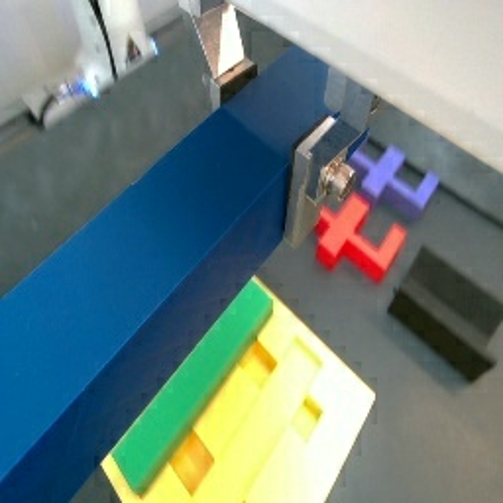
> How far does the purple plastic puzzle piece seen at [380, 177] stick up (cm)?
Roughly 3.1 cm.
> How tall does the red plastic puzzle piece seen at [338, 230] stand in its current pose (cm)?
Roughly 3.1 cm.
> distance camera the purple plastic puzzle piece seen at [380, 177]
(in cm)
Roughly 51.3 cm.
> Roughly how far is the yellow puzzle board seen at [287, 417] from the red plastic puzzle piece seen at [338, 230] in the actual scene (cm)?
Roughly 22.9 cm.
